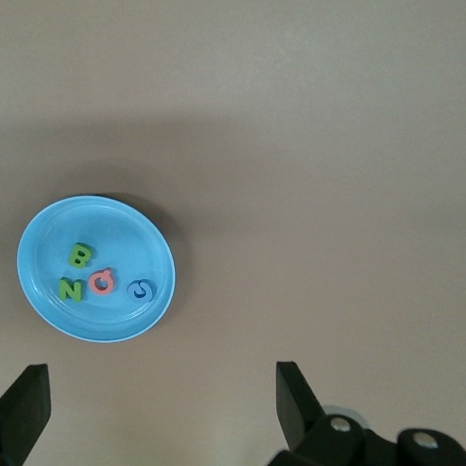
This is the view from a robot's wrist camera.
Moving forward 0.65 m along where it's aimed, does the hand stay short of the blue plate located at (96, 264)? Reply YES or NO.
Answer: NO
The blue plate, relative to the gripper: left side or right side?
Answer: left
